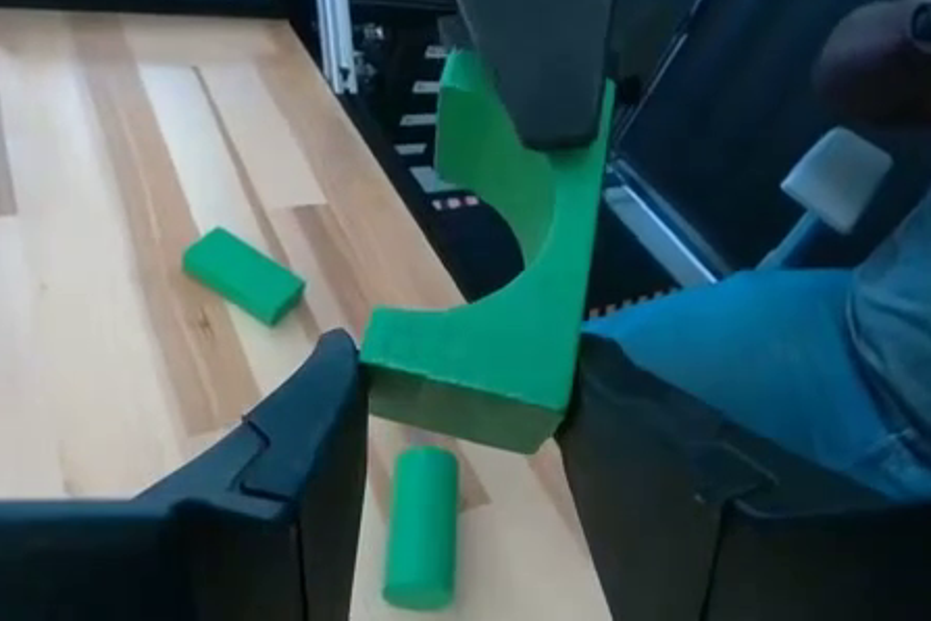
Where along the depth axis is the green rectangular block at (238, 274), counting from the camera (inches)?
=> around 14.0 in
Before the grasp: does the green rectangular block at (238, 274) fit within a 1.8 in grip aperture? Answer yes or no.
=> yes
